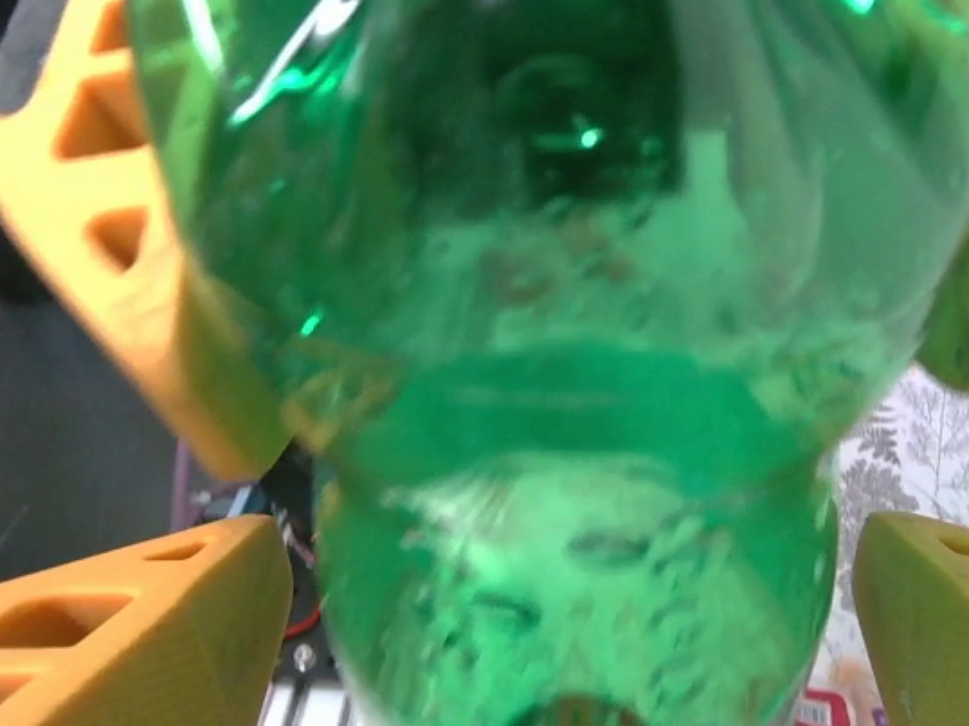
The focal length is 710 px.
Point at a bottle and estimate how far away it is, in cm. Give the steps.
Position in the image: (566, 312)
Edges: (211, 293), (933, 293)
Size in pixels = 933 − 211 = 722 px
Actual size ≈ 5.9 cm
Distance = focal length × actual size / size in pixels = 710 × 5.9 / 722 = 5.8 cm
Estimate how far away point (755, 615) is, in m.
0.073
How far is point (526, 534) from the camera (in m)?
0.065
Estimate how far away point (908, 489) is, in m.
0.539
